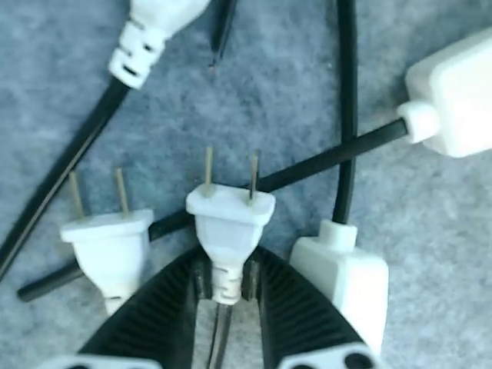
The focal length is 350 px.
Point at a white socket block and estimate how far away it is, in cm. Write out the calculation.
Position in the image: (451, 81)
Edge pixels: (445, 49), (445, 154)
Span in pixels = 154 - 49 = 105 px
Real span ≈ 3.1 cm
Depth = focal length * real span / span in pixels = 350 * 3.1 / 105 = 10.3 cm
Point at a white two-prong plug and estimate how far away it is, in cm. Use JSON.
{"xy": [110, 242], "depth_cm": 11.1}
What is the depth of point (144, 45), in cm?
9.6
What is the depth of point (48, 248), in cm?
12.2
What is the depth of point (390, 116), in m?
0.118
